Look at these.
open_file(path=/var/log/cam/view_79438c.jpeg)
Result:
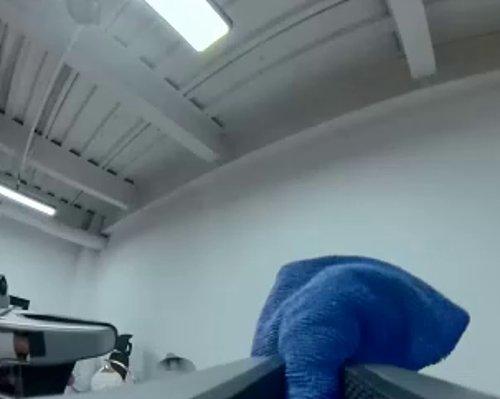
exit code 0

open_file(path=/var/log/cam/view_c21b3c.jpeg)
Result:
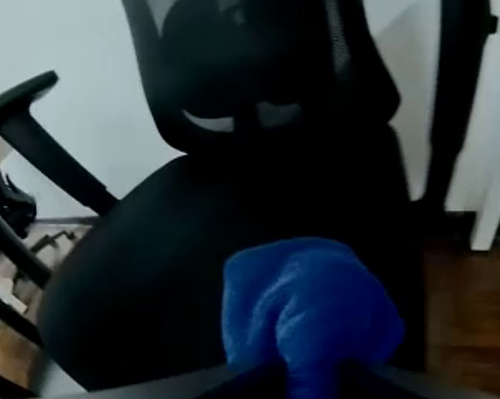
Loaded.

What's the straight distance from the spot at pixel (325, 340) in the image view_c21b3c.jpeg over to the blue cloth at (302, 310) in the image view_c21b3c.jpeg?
1.6 centimeters
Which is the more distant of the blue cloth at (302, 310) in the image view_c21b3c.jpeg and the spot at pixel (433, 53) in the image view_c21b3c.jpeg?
the spot at pixel (433, 53) in the image view_c21b3c.jpeg
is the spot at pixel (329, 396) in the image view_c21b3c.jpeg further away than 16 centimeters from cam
no
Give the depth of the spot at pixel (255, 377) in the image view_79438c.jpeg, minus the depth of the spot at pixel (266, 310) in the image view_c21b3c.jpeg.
-3.0 centimeters
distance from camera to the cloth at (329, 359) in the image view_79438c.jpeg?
8.3 centimeters
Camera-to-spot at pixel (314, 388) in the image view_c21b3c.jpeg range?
8.2 centimeters
